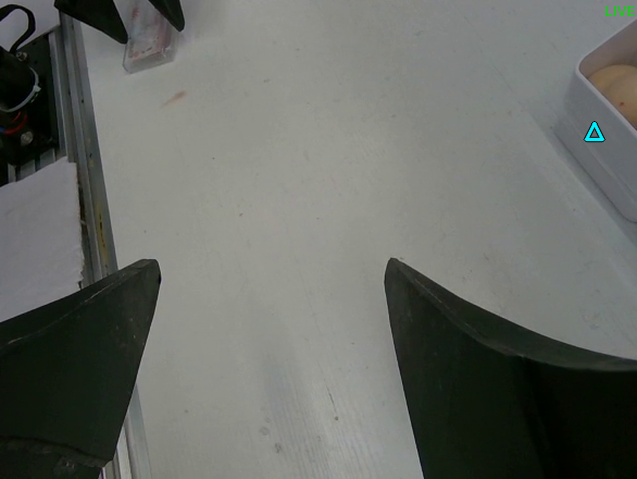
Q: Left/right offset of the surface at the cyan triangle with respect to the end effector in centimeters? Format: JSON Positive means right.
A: {"right_cm": 19.8}
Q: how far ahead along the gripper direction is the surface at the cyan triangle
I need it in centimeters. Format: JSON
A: {"estimate_cm": 13.3}
